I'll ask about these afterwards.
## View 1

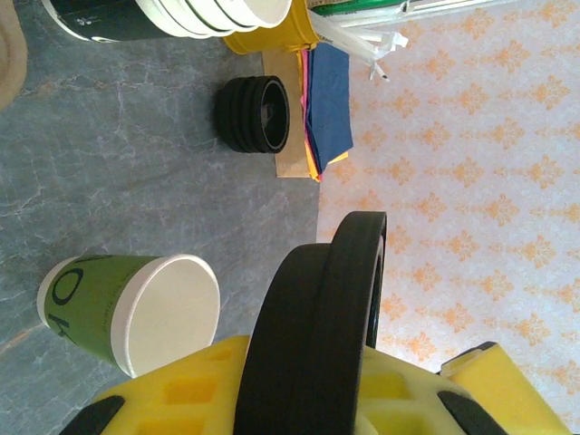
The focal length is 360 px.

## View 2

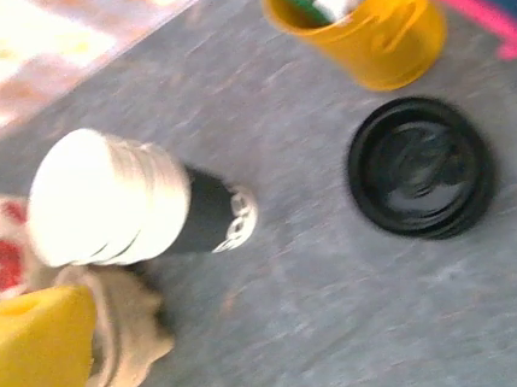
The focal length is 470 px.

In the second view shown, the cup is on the right.
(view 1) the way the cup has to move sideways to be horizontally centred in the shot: right.
